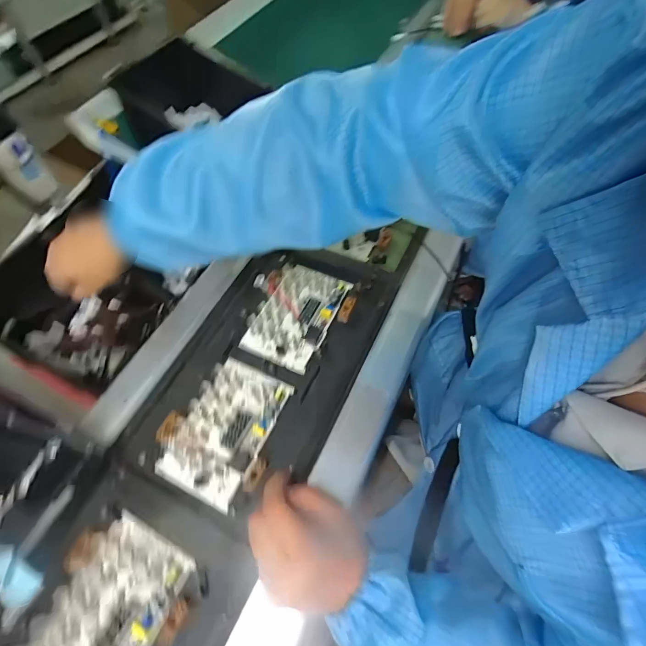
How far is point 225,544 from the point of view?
332 mm

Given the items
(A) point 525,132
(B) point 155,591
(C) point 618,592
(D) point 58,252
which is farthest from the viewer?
(D) point 58,252

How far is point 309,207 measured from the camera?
0.317 m

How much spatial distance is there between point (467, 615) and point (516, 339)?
0.232 metres

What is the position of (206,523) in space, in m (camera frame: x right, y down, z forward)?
(-0.111, 0.191, 0.343)

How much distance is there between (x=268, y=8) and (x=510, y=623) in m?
1.243

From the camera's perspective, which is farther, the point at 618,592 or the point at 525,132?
the point at 525,132

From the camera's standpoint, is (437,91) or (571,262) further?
(437,91)

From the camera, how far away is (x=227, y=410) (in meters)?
0.391

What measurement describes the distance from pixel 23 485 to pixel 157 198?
11.99 inches

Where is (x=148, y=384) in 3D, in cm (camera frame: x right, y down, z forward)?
(-20.3, 7.2, 41.9)

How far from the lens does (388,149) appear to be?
0.861ft

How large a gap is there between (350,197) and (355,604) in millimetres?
323

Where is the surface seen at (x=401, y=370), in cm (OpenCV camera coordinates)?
(9.0, 5.4, 41.1)

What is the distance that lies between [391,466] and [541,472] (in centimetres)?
33.1

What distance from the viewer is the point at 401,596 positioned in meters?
0.269

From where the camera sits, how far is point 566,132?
196 mm

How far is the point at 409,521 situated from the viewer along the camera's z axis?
19.45 inches

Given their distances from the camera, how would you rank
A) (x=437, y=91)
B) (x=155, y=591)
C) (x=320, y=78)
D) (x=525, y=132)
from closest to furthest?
(x=525, y=132) < (x=437, y=91) < (x=320, y=78) < (x=155, y=591)

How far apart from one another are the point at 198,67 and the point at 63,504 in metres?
0.568

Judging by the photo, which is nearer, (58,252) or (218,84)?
(58,252)

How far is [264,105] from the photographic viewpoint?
0.290 metres

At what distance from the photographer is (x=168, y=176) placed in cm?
31.0
